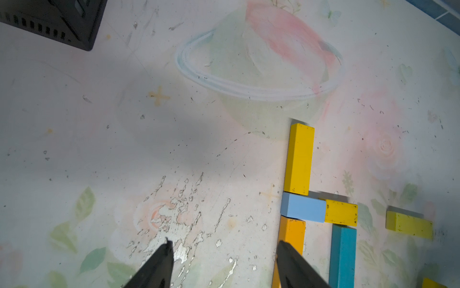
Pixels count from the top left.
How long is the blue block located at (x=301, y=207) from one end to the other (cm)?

It comes to about 6.3 cm.

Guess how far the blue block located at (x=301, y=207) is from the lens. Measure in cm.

Estimated at 21.3 cm.

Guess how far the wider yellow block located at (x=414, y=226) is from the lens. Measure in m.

It's roughly 0.267 m from the lens.

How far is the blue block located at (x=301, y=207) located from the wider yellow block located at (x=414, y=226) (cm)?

22.6 cm

